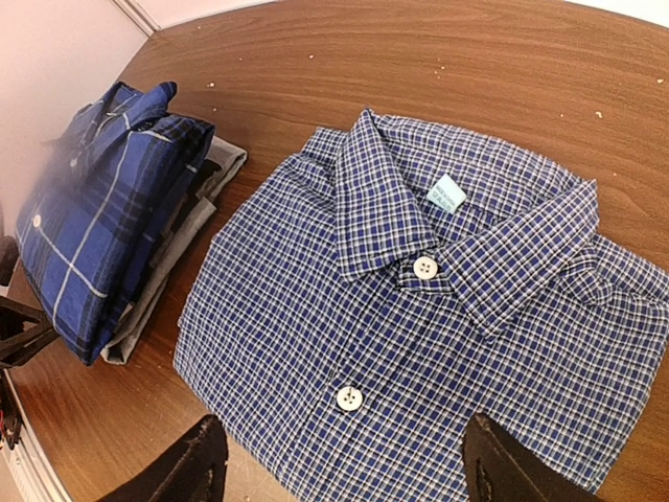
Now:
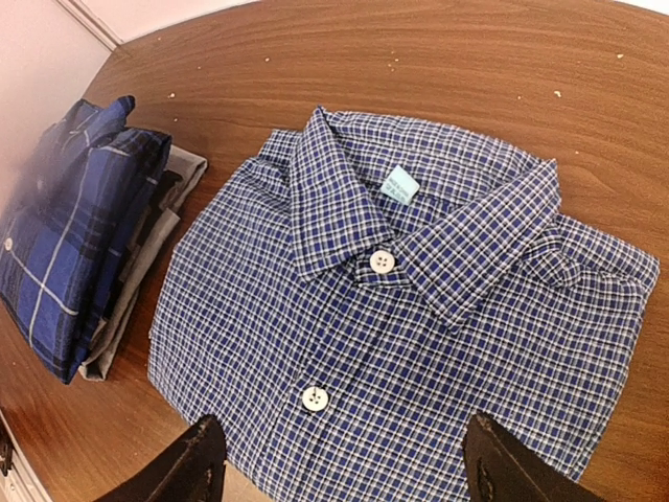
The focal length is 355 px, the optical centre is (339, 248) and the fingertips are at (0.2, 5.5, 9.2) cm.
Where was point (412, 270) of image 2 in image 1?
[455, 278]
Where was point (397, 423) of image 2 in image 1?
[428, 427]
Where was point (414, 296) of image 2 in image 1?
[454, 304]
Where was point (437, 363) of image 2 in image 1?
[472, 371]
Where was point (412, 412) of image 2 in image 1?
[443, 418]
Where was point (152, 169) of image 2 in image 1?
[192, 157]
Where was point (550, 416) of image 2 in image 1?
[573, 430]
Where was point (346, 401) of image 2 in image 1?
[380, 402]
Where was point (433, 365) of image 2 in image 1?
[468, 373]
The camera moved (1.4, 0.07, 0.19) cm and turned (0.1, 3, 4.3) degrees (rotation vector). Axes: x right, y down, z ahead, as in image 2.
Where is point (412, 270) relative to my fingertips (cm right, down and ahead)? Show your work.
In image 1: (455, 278)
Lens distortion: too large to triangulate
Depth by eye ≈ 17.1 cm
Right of the camera = (x - centre x) · depth / focal length = (412 - 339) · 17.1 / 355 = 3.5 cm
Down from the camera = (y - centre y) · depth / focal length = (270 - 248) · 17.1 / 355 = 1.1 cm
Offset = (right, down, depth) - fingertips = (3.5, 1.1, 17.1) - (0.2, 5.5, 9.2) = (3.3, -4.4, 7.9) cm
Would closing now pinch that exact spot? no
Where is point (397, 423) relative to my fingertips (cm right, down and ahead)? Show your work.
In image 1: (428, 427)
Lens distortion: too large to triangulate
Depth by eye ≈ 15.5 cm
Right of the camera ≈ 2.8 cm
Down from the camera ≈ 8.4 cm
Offset = (right, down, depth) - fingertips = (2.8, 8.4, 15.5) - (0.2, 5.5, 9.2) = (2.6, 2.9, 6.3) cm
Would closing now pinch that exact spot? no
